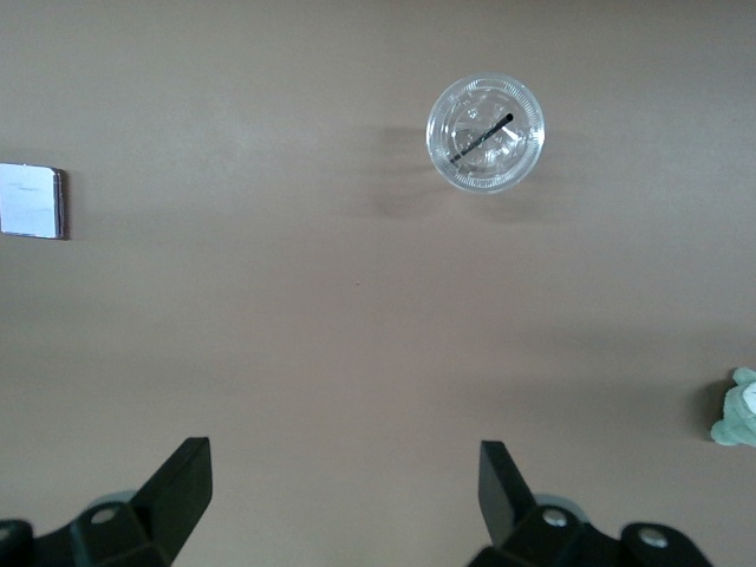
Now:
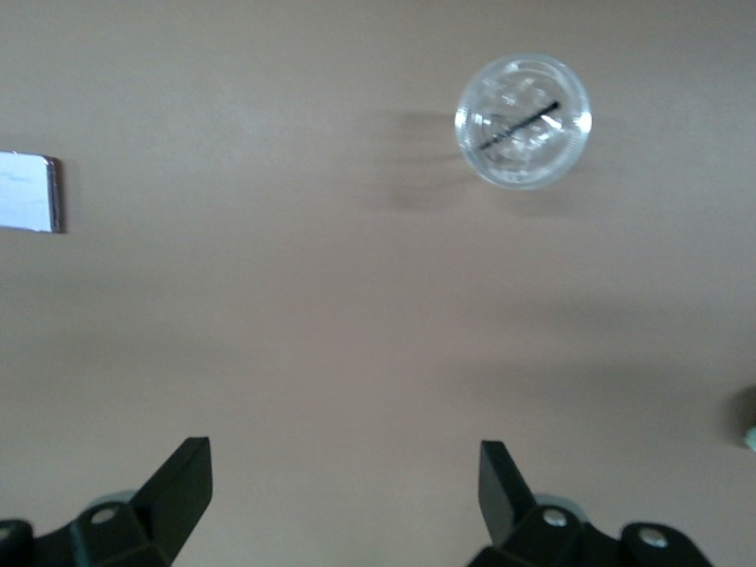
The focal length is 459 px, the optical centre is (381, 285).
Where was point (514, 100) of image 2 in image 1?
[477, 115]
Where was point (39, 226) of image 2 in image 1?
[45, 232]
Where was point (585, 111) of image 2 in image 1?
[541, 123]
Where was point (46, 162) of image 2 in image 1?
[53, 173]
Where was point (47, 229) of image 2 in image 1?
[52, 236]
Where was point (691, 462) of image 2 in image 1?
[660, 455]
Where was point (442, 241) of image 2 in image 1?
[421, 246]
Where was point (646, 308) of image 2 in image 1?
[612, 308]
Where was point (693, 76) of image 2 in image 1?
[647, 94]
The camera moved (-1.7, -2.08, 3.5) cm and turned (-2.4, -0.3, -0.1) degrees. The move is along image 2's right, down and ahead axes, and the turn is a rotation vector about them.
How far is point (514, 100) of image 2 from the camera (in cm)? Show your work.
Match in image 1: (477, 115)
Lens distortion: small
Corrected for the turn = (477, 115) rotated by (2.4, 0.3, 0.1) degrees = (481, 93)
Disparity in x = 481 − 514 = -33 px
Pixels from centre = 481 − 381 = 100 px
Depth = (focal length × move right − pixels from centre × move ahead) ÷ disparity = (459 × (-1.7) − 100 × 3.5) ÷ (-33) = (-780.3 − 350) ÷ (-33) = -1130.3 ÷ (-33) = 34.3 cm
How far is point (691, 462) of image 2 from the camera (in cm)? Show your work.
Match in image 1: (660, 455)
Lens distortion: small
Corrected for the turn = (660, 455) rotated by (2.4, 0.3, 0.1) degrees = (659, 434)
Disparity in x = 659 − 691 = -32 px
Pixels from centre = 659 − 381 = 278 px
Depth = (focal length × move right − pixels from centre × move ahead) ÷ disparity = (459 × (-1.7) − 278 × 3.5) ÷ (-32) = (-780.3 − 973) ÷ (-32) = -1753.3 ÷ (-32) = 54.8 cm
